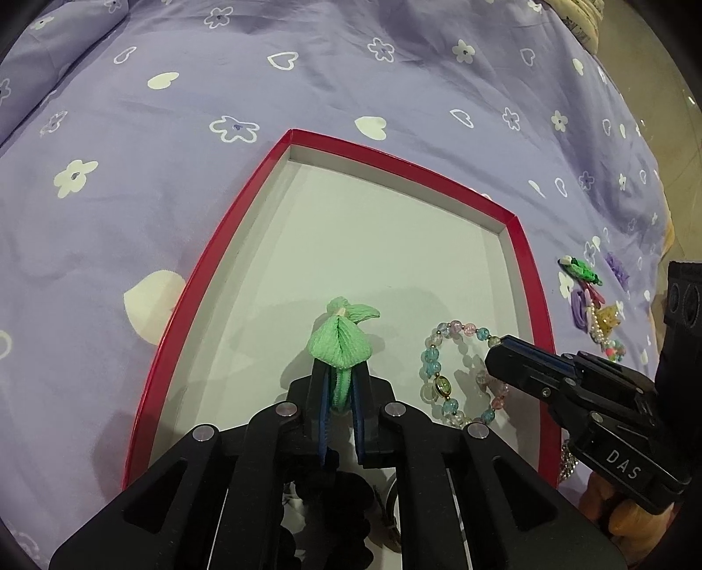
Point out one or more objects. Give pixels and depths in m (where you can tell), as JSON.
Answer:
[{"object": "red-rimmed box", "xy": [524, 246], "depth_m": 0.189}, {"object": "green fabric hair tie", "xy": [340, 340]}, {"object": "metal ring", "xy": [392, 511]}]

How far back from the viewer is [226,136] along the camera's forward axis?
0.175 metres

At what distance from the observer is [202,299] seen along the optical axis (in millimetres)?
115

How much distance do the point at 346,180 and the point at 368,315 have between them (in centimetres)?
12.1

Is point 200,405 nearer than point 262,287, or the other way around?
point 200,405

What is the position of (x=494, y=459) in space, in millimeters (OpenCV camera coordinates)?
(41, 45, 52)

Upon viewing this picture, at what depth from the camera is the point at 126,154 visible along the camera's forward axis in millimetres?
141

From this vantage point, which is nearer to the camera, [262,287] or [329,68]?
[262,287]

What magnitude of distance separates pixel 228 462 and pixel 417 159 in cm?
28.1

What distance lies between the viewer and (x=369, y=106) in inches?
9.94

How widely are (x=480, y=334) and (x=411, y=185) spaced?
12.9cm

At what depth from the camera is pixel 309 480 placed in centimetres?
8.5

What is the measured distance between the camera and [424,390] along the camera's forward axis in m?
0.134

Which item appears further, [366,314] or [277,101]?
[277,101]

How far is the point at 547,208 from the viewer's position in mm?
276

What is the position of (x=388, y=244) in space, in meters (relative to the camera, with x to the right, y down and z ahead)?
(0.034, -0.030, 0.178)

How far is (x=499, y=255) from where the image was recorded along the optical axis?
20.9 centimetres

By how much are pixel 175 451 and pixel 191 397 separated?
51 millimetres
